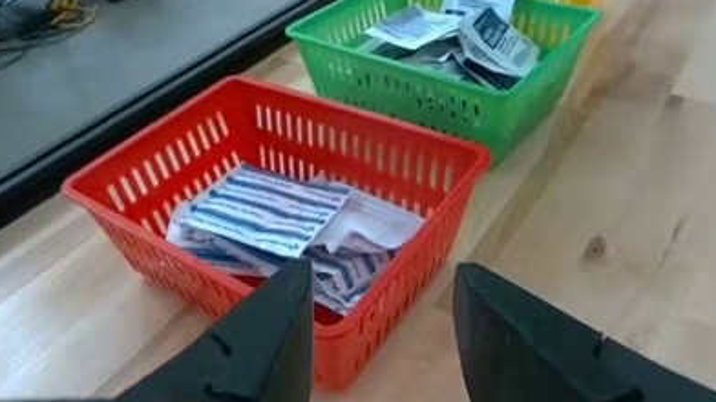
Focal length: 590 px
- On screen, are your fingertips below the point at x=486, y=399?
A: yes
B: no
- B
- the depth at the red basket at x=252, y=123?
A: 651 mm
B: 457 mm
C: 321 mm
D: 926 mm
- C
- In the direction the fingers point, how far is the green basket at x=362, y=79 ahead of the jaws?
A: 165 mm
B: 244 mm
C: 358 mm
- B
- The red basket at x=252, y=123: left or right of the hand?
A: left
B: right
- A
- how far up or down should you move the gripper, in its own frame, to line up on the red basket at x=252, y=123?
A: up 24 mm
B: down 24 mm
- B
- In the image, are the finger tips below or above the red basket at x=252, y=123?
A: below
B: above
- A
